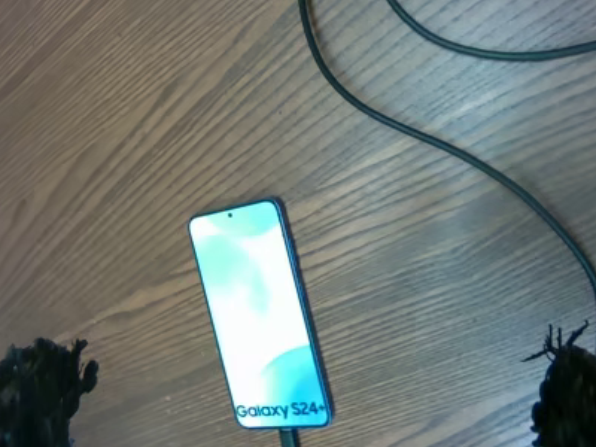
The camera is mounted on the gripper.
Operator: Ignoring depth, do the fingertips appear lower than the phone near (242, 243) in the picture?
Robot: Yes.
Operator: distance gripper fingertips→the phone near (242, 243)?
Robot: It measures 24.5 centimeters.
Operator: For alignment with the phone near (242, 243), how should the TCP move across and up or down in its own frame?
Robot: It's 5.2 centimeters left and 10.1 centimeters down.
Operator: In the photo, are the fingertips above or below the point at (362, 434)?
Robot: In the photo, the fingertips are above the point at (362, 434).
